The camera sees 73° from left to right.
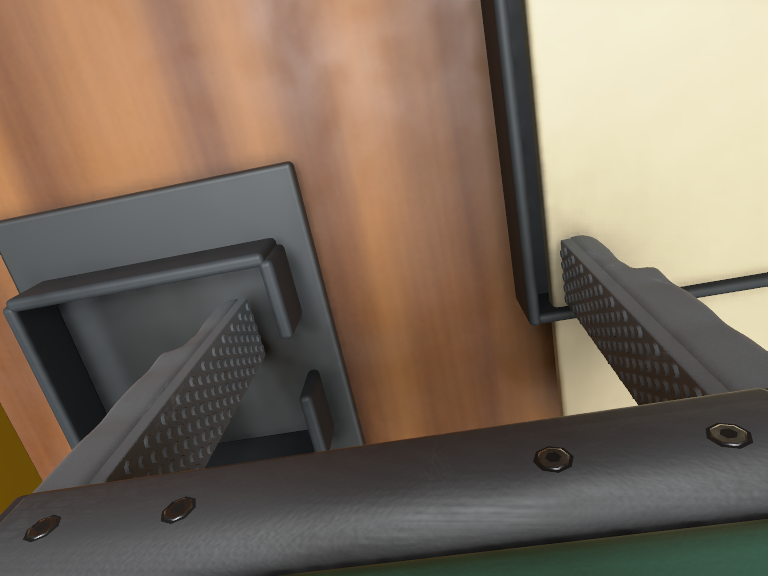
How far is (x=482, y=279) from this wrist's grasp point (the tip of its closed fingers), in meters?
0.04

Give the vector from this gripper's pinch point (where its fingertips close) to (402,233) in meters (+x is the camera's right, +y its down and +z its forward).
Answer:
(0.000, -0.025, 0.012)

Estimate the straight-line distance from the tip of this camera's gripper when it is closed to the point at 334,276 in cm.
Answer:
3.4

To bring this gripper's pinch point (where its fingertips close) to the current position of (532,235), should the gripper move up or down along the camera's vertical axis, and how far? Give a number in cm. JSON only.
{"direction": "up", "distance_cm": 2.3}

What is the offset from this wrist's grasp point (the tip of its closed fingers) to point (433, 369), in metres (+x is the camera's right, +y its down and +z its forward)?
(0.013, 0.030, 0.033)

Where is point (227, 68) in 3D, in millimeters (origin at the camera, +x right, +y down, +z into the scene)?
(-54, -75, 179)

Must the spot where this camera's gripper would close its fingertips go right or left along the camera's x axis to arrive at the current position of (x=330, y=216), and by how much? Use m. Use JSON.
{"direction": "left", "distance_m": 0.027}

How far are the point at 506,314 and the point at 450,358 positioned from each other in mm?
30

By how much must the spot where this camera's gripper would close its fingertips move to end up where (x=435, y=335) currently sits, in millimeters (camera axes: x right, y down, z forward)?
(14, 15, 28)

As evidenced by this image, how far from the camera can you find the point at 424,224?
196 mm

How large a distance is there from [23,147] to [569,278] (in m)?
0.20

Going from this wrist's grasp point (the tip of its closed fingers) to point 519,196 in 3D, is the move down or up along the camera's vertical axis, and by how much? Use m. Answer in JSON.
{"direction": "up", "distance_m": 0.034}

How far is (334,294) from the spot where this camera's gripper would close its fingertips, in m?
0.04

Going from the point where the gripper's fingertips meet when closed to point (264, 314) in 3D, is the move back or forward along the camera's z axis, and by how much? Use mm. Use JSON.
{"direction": "forward", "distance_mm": 20}

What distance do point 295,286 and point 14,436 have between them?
0.10 meters

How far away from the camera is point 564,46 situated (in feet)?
0.50

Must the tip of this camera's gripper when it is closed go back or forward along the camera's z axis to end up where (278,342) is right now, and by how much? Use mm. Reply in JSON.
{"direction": "forward", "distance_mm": 24}

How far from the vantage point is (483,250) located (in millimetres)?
199

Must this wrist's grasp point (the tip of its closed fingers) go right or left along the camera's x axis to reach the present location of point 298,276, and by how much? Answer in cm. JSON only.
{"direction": "left", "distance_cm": 4.0}

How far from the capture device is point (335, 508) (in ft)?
0.21
